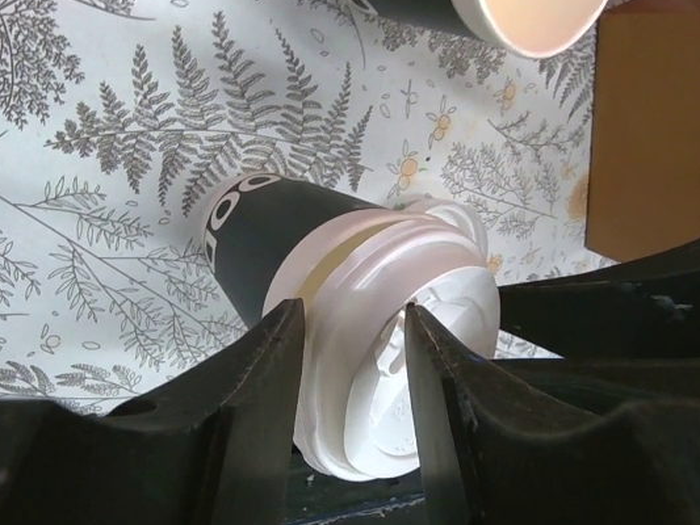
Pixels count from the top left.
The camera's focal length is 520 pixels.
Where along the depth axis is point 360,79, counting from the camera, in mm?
273 millimetres
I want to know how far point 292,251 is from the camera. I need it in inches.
7.0 inches
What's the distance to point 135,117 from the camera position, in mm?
217 millimetres
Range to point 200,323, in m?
0.274 metres
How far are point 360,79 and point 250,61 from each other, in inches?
2.5 inches
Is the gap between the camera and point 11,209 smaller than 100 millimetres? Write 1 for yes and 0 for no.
0
